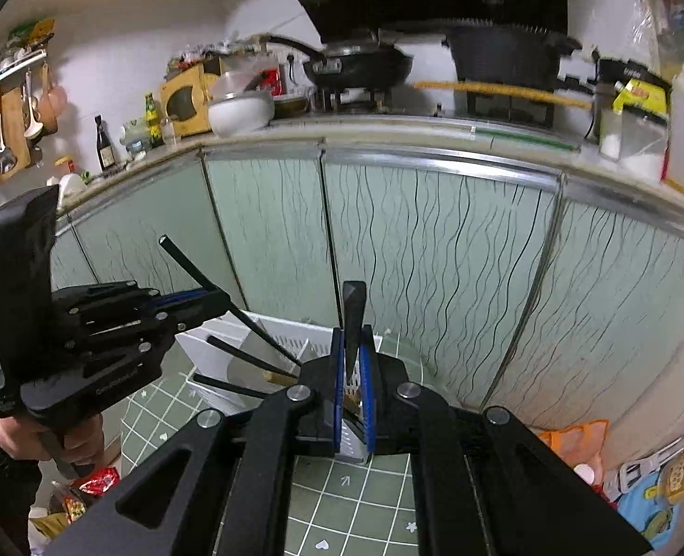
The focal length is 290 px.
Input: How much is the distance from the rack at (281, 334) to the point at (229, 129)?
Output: around 598 millimeters
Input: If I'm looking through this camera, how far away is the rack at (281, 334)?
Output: around 316 millimeters
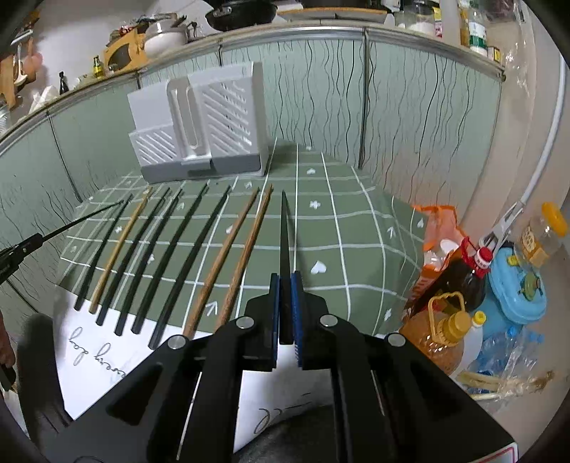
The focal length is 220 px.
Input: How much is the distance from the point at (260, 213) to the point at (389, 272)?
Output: around 167 millimeters
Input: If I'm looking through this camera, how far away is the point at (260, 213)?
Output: around 269 millimeters
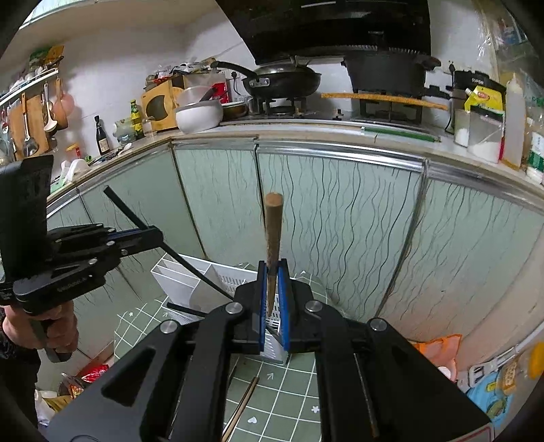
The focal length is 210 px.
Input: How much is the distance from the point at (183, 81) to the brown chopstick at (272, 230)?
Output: around 1100 millimeters
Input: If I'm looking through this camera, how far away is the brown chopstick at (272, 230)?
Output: around 89 millimeters
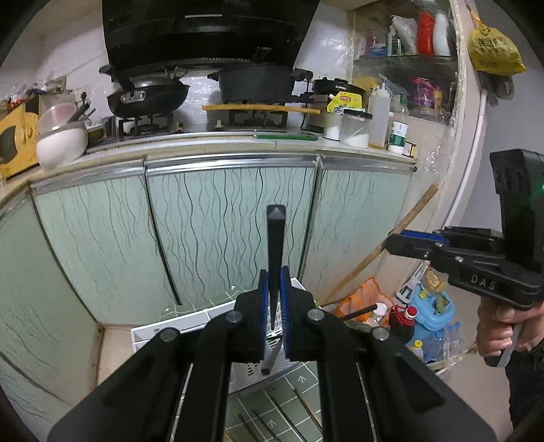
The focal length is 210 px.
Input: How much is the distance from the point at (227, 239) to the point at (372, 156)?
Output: around 509 millimeters
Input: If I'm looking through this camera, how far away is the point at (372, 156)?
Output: around 574 millimeters
